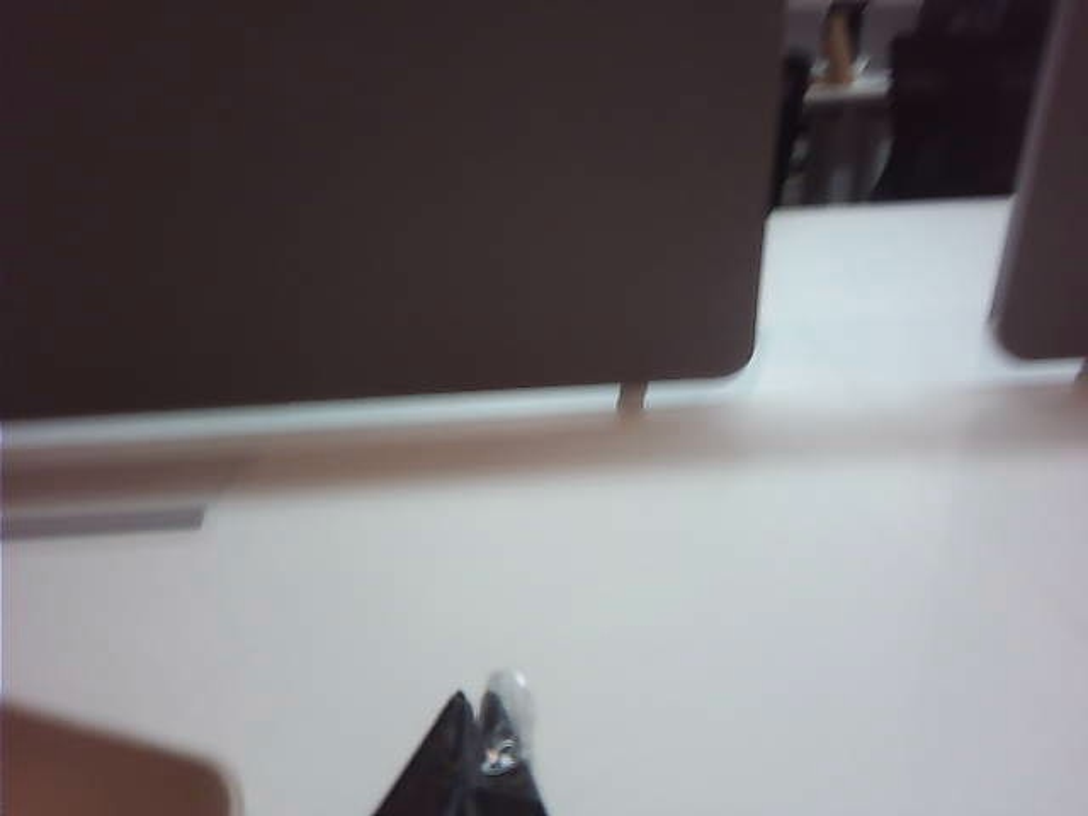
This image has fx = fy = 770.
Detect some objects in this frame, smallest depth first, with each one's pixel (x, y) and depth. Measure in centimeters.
- dark brown desk divider: [225, 203]; 55.5 cm
- dark brown desk divider: [1041, 301]; 64.6 cm

